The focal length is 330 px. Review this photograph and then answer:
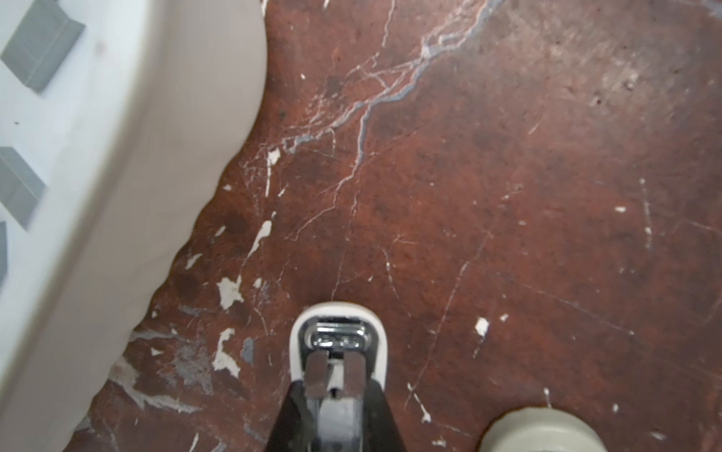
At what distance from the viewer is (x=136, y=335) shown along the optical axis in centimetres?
12.2

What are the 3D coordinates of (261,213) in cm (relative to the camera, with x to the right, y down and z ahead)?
(-3.3, -0.4, 10.8)

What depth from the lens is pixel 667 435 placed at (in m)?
0.108

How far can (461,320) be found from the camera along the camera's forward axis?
10.8 cm

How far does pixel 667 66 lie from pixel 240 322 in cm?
14.2

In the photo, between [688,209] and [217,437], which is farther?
[217,437]

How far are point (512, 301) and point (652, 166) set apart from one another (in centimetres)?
5.0

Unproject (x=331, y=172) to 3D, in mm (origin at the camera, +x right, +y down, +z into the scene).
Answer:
(-10, -16, 103)

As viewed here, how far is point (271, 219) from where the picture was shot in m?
0.108

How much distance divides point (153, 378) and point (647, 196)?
17.0cm

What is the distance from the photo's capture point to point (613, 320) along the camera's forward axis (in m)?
0.103

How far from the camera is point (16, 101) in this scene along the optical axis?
106 mm

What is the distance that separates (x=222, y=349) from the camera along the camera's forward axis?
0.119m

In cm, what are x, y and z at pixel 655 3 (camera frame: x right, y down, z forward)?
(7.4, -5.3, 8.7)

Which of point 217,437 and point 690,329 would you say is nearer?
point 690,329

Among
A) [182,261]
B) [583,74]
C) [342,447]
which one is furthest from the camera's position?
[182,261]

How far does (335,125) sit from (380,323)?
58mm

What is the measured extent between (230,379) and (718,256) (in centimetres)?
15.1

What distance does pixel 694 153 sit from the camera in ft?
0.305

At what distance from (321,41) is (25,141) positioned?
0.361 ft

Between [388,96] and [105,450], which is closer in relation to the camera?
[388,96]

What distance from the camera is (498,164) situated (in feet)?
0.322

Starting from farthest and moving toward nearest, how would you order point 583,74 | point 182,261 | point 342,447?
point 182,261, point 583,74, point 342,447
